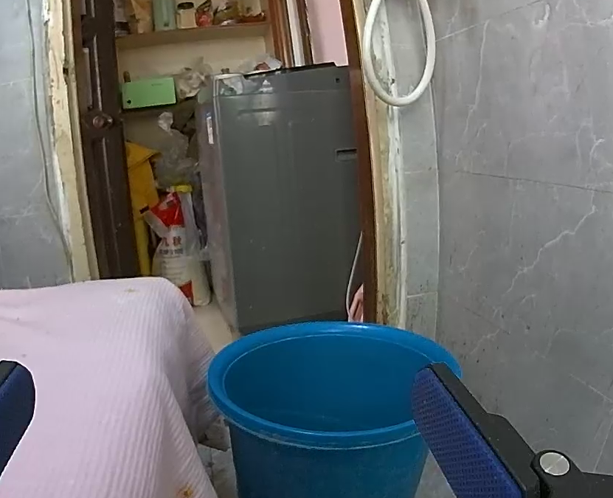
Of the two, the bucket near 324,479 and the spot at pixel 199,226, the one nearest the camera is the bucket near 324,479.
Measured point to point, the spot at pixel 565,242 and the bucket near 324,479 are 21.2 inches apart.
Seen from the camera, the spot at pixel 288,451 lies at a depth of 14.1 inches.
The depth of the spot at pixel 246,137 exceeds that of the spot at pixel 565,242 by 24.8 inches.
